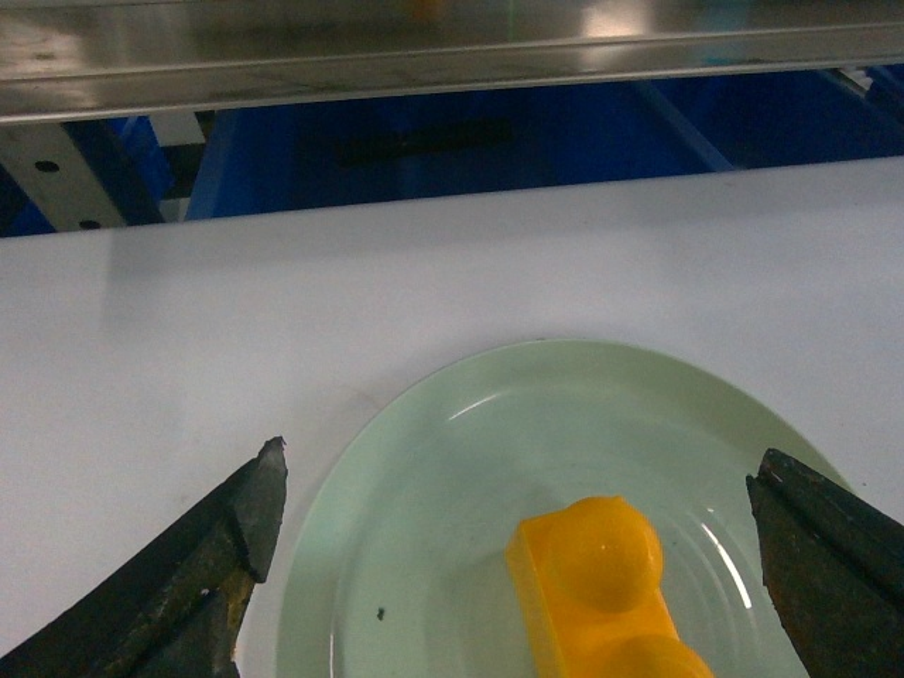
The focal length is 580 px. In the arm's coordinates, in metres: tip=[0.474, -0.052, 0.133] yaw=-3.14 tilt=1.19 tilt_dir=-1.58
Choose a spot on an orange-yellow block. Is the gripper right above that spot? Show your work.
Orange-yellow block: at (585, 561)
Going straight down, the gripper lands at: (493, 609)
Offset right in the image ≈ 0.018 m
Offset up in the image ≈ -0.002 m
Image right, in the arm's axes = (cos(yaw), sin(yaw)) = (cos(-3.14), sin(-3.14)) = (-1.000, -0.002)
Image up, in the arm's axes = (-sin(yaw), cos(yaw)) = (0.002, -1.000)
Move = offset right × image right + offset up × image up = 0.018 × (-1.000, -0.002) + (-0.002) × (0.002, -1.000) = (-0.018, 0.002) m
Target = tip + move = (0.474, -0.052) + (-0.018, 0.002) = (0.456, -0.050) m
Distance to move = √((-0.018)² + 0.002²) = 0.018 m
Lined up (within 0.02 m)? 0.018 < 0.02, so yes
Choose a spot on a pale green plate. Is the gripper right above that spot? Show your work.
Pale green plate: at (523, 430)
Going straight down, the gripper lands at: (493, 609)
Offset right in the image ≈ 0.013 m
Offset up in the image ≈ 0.059 m
Image right, in the arm's axes = (cos(yaw), sin(yaw)) = (cos(-3.14), sin(-3.14)) = (-1.000, -0.002)
Image up, in the arm's axes = (-sin(yaw), cos(yaw)) = (0.002, -1.000)
Move = offset right × image right + offset up × image up = 0.013 × (-1.000, -0.002) + 0.059 × (0.002, -1.000) = (-0.013, -0.059) m
Target = tip + move = (0.474, -0.052) + (-0.013, -0.059) = (0.461, -0.111) m
Distance to move = √((-0.013)² + (-0.059)²) = 0.060 m
Lined up (within 0.02 m)? 0.060 ≥ 0.02, so no
